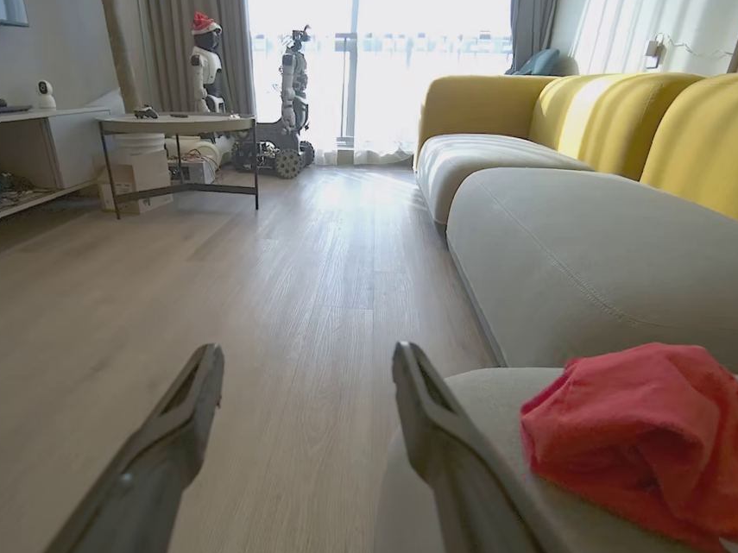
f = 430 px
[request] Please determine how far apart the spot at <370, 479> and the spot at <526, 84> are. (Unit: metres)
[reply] 2.46 metres
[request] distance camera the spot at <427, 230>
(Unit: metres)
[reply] 2.06 metres
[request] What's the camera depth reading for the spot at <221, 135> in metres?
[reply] 3.29 metres
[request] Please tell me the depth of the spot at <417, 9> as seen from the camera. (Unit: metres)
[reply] 3.40 metres
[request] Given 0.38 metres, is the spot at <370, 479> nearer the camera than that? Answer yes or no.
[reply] no
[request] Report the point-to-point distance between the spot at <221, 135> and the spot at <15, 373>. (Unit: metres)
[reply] 2.77 metres
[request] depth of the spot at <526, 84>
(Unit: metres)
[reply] 2.56 metres
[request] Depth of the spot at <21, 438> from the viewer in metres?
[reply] 0.73 metres
